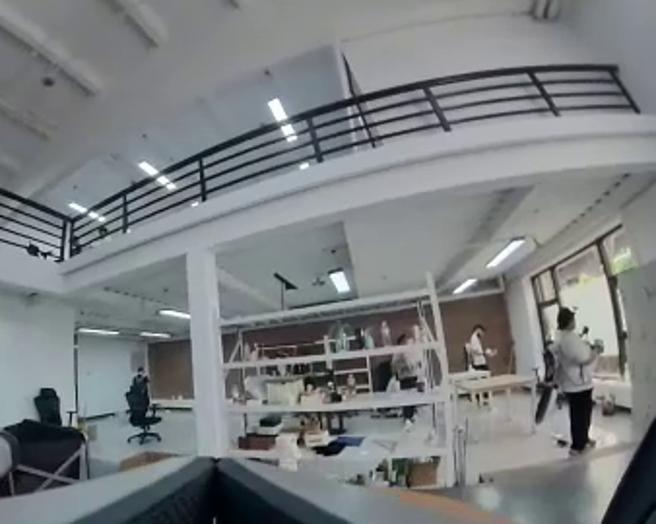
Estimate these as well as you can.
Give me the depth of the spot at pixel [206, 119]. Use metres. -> 4.920 metres
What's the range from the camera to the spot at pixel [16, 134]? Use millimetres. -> 3330 millimetres
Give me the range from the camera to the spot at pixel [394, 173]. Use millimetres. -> 2616 millimetres
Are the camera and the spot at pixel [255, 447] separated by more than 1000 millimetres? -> Yes
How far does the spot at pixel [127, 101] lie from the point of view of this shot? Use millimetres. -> 3699 millimetres
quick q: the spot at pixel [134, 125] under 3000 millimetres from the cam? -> No
